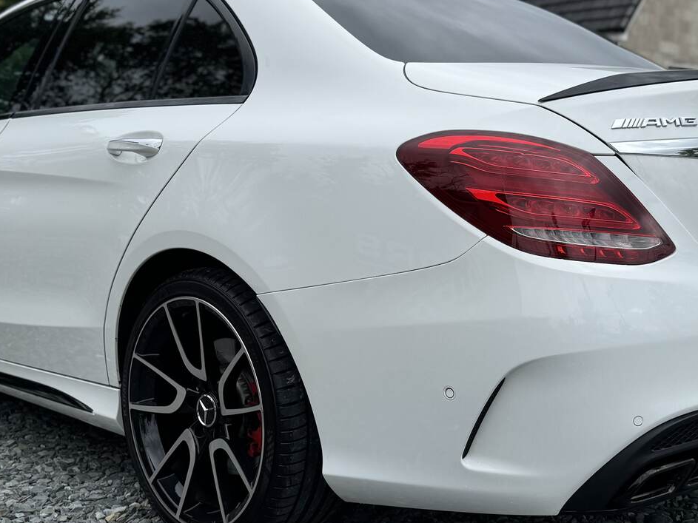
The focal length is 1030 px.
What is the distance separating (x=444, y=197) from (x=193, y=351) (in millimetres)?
934

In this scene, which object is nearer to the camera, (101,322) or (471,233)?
(471,233)

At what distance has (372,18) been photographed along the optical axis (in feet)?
8.81

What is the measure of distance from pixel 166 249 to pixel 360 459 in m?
0.78

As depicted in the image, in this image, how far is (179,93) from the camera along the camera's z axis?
2887 millimetres

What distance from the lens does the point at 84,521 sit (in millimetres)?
3025

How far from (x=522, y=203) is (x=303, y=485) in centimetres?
91

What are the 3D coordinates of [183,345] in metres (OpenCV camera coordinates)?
(-0.43, 0.22, 2.73)

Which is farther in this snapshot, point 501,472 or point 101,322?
point 101,322

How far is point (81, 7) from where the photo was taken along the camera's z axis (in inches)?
137

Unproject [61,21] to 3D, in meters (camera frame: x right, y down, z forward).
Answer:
(-0.98, -0.82, 3.56)

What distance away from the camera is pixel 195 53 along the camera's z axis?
2.91m

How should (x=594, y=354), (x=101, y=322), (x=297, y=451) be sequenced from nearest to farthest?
(x=594, y=354), (x=297, y=451), (x=101, y=322)

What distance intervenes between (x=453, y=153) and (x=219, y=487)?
1115mm

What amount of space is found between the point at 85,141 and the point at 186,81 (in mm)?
379

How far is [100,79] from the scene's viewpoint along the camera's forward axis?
3.24 metres

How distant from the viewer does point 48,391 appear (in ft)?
10.7

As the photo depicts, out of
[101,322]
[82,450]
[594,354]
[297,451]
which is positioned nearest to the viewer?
[594,354]

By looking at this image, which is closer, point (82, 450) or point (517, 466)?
point (517, 466)

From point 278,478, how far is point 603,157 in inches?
42.4

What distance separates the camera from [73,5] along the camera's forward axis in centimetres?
354

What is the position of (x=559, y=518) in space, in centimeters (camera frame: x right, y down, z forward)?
(61, 75, 296)

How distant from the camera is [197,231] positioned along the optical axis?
2.57 m
